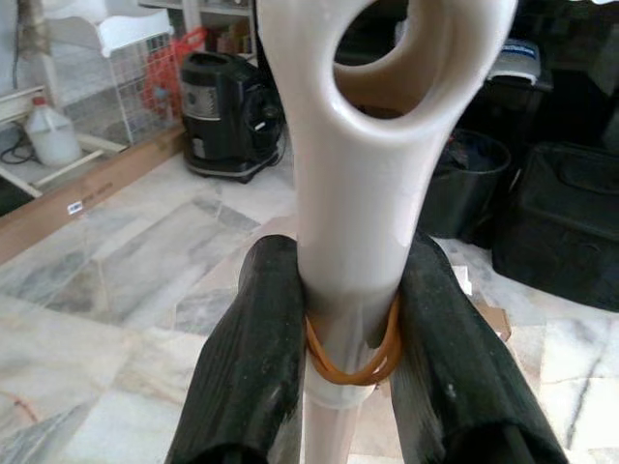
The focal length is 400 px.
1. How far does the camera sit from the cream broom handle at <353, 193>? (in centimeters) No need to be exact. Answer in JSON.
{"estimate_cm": 6}
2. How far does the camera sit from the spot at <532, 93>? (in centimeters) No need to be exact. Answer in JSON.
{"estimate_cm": 111}
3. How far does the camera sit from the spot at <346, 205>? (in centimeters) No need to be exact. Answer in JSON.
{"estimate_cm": 6}
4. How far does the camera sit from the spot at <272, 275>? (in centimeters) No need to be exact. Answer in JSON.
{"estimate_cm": 7}
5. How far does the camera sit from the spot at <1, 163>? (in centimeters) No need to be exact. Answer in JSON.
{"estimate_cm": 148}
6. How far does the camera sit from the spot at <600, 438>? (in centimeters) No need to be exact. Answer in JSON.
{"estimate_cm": 80}
